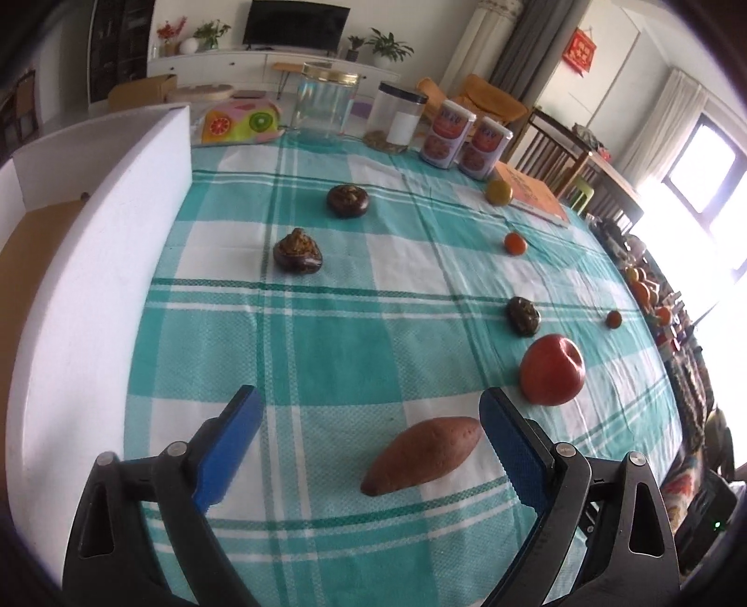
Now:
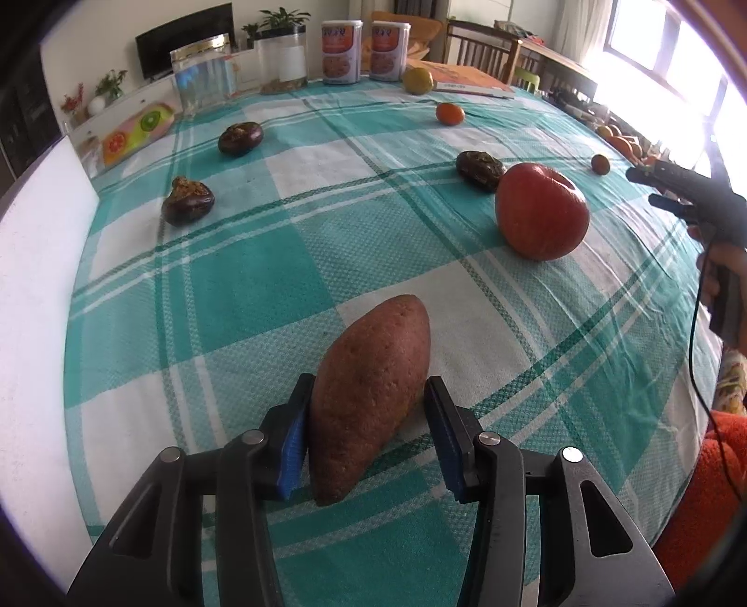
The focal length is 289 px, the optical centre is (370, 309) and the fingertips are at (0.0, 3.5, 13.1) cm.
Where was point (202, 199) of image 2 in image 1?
[315, 261]
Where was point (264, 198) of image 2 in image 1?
[363, 282]
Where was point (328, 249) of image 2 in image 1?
[407, 356]
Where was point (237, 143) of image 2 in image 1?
[346, 207]
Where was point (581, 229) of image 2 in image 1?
[573, 394]
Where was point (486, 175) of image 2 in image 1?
[526, 324]
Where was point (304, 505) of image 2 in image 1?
[350, 526]
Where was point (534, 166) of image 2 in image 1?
[561, 340]
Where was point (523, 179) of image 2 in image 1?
[549, 352]
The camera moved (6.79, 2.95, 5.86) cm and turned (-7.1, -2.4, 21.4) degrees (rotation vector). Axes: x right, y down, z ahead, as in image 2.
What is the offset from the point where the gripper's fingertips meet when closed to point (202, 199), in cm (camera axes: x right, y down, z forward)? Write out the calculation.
Match in image 1: (315, 261)
Lens distortion: too large to triangulate
Depth ≈ 16.9 cm
Right of the camera ≈ -11.9 cm
Down from the camera ≈ -7.8 cm
From the fingertips = (right, down, depth) − fingertips = (-11.9, -7.8, 16.9) − (0.0, 3.5, 13.1) = (-11.9, -11.3, 3.8) cm
If I closed now, would that point be between the fingertips? no
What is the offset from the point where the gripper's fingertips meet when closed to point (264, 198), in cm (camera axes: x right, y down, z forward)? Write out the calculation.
Match in image 1: (363, 282)
Lens distortion: too large to triangulate
Depth ≈ 19.2 cm
Right of the camera ≈ -7.8 cm
Down from the camera ≈ -8.2 cm
From the fingertips = (right, down, depth) − fingertips = (-7.8, -8.2, 19.2) − (0.0, 3.5, 13.1) = (-7.8, -11.7, 6.1) cm
If I closed now, would that point be between the fingertips? no
